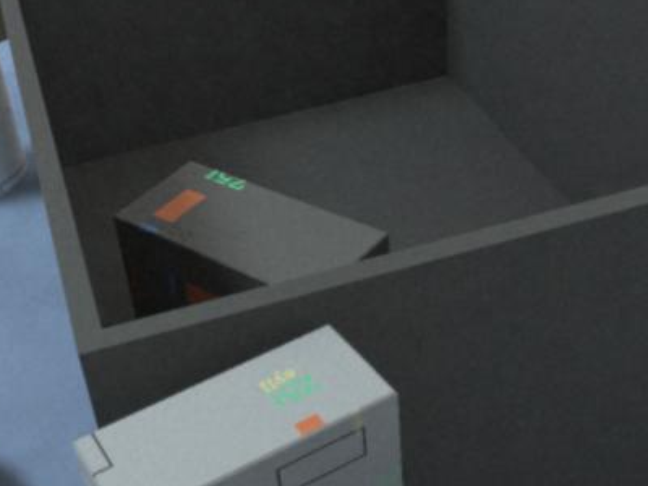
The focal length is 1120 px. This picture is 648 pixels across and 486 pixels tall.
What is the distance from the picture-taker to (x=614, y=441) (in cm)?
44.8

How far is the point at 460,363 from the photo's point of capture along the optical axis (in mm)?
397

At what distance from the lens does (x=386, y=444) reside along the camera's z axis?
13.44 inches

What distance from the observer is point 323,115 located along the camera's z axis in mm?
773

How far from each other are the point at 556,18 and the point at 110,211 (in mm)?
292

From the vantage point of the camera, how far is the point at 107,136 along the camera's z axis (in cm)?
74.3

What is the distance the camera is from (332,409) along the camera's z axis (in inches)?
12.90

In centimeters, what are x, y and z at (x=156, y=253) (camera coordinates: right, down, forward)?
(-8.5, 0.5, 56.3)

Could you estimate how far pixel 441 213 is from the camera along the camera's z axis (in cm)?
67.1

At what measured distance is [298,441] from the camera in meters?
0.319

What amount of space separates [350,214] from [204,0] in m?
0.170

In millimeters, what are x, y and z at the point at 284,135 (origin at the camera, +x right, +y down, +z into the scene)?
(-27, -73, 756)

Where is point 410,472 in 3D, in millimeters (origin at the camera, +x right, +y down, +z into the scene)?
(32, 85, 421)

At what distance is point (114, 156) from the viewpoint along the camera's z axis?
2.467 ft
